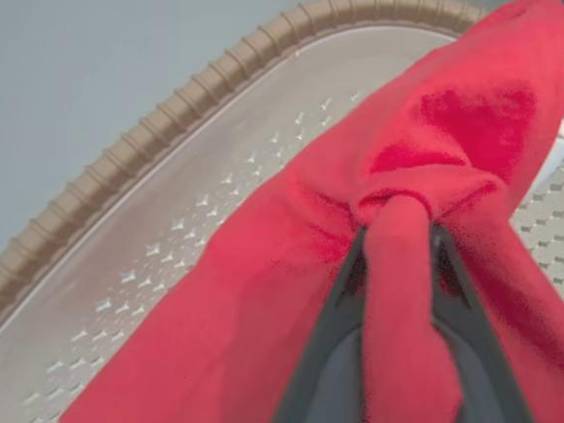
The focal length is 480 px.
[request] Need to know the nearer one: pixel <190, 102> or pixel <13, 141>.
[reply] Pixel <190, 102>.
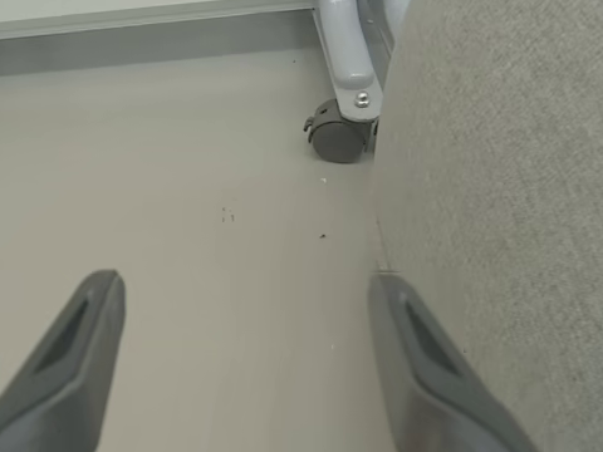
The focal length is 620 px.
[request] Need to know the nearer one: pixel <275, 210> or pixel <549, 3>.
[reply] Pixel <549, 3>.
